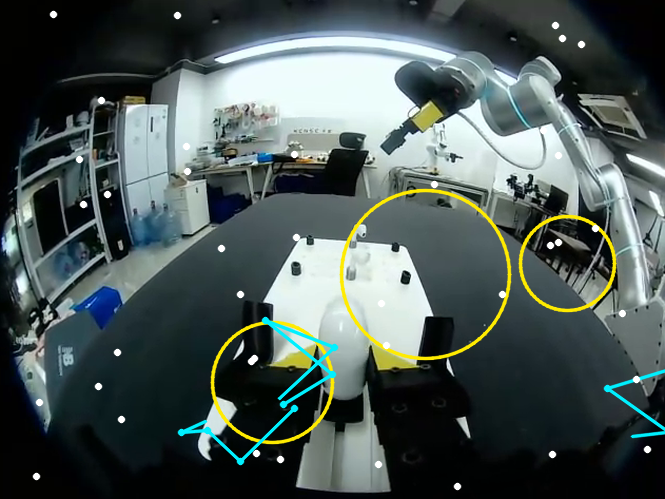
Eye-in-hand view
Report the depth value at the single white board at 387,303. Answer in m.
Approx. 0.20 m.
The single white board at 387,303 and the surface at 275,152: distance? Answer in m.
Approx. 3.18 m.
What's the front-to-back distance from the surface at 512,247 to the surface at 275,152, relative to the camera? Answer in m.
Approx. 2.52 m.
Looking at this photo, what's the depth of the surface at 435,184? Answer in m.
Approx. 1.99 m.
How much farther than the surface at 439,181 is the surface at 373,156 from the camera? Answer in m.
Approx. 0.67 m.
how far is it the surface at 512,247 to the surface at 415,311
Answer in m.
Approx. 0.39 m.
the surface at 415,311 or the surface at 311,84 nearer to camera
The surface at 415,311.
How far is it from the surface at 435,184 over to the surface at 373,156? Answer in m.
Approx. 1.00 m.
